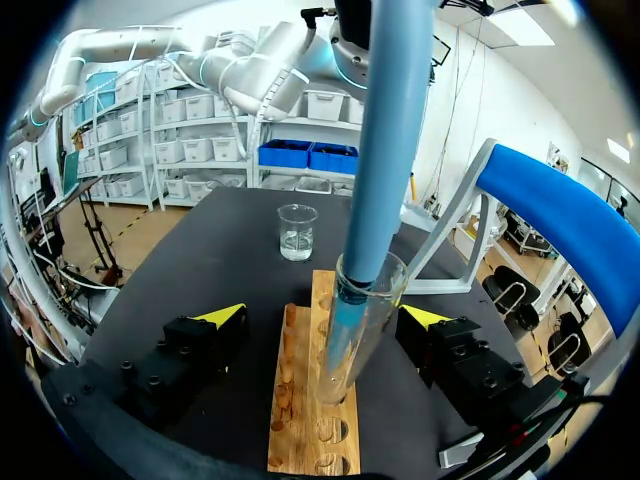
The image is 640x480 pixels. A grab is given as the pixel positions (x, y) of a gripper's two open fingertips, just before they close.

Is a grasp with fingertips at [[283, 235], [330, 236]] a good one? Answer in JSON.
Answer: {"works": false, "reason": "finger_hits_object"}

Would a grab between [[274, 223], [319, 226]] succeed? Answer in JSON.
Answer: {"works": true}

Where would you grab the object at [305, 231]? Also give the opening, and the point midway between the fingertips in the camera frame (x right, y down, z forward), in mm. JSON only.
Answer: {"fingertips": [[271, 226], [321, 229]], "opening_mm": 87, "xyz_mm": [-48, -10, 363]}

